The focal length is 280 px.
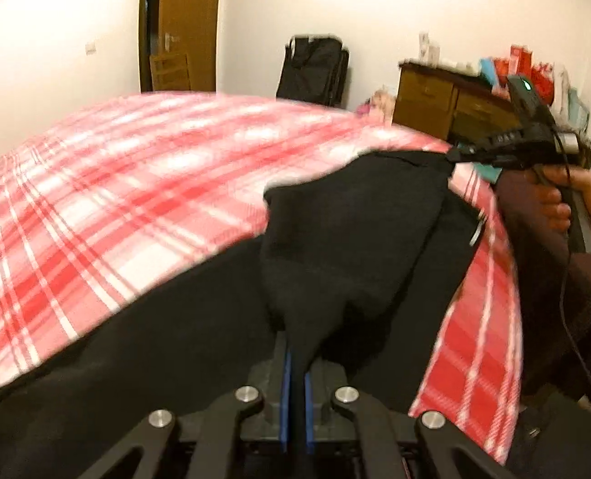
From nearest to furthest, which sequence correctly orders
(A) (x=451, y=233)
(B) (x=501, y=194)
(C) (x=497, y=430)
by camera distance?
(C) (x=497, y=430) < (A) (x=451, y=233) < (B) (x=501, y=194)

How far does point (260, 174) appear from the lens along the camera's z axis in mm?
334

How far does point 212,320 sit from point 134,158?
354mm

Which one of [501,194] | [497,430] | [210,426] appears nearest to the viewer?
[210,426]

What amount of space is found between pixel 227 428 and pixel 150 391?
0.083m

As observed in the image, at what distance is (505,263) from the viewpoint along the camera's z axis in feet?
0.936

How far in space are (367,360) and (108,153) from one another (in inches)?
20.06

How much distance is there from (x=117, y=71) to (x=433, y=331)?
258.4cm

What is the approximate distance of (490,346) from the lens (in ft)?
0.596

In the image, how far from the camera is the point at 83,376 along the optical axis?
104mm

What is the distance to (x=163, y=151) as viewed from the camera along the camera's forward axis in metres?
0.400

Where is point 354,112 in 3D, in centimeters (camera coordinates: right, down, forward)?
(46.7, -103.3, 203.9)

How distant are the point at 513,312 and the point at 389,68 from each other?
2.049 metres

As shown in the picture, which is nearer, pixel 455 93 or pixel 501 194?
pixel 501 194

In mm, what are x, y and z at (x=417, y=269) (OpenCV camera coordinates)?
(103, 24, 218)

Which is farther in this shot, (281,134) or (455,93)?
(455,93)

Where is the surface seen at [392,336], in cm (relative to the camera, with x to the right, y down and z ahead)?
(6.5, 6.4, 17.0)

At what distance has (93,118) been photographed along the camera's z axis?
728 mm

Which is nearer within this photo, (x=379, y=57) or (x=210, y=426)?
(x=210, y=426)

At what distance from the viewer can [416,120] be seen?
4.408 feet

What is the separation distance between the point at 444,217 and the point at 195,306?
273 millimetres

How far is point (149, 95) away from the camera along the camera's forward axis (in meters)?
0.920

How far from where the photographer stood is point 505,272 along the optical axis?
0.270 metres
